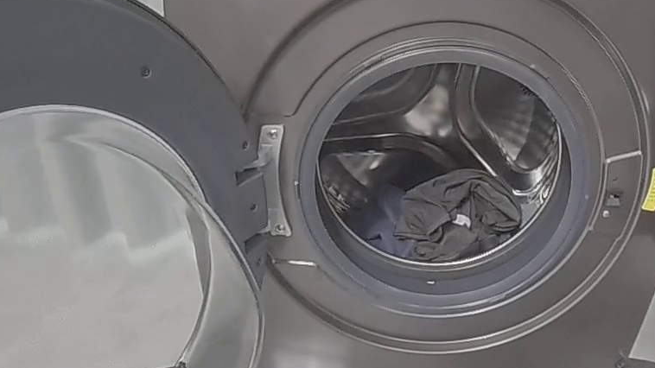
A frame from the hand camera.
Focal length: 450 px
The span of the grey garment at (457, 212) from edge to edge is 19 cm.
By my estimate, the grey garment at (457, 212) is 70 cm from the camera.
The distance from the camera to the washing machine at (66, 143) is 26 cm.
